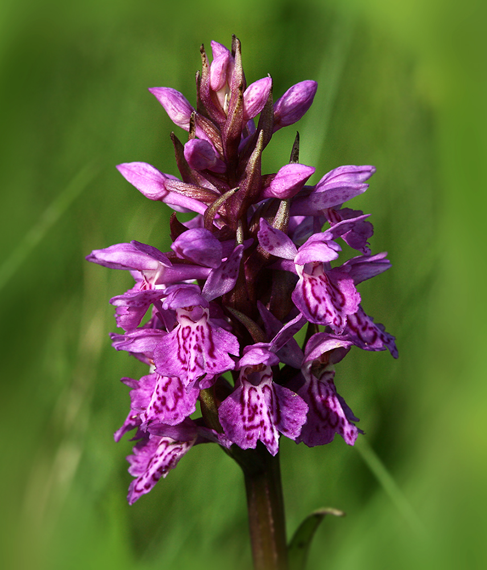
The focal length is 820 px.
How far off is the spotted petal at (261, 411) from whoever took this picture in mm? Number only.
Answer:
116
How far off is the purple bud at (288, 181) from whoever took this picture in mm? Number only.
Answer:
115
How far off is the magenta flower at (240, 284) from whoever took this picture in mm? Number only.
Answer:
118
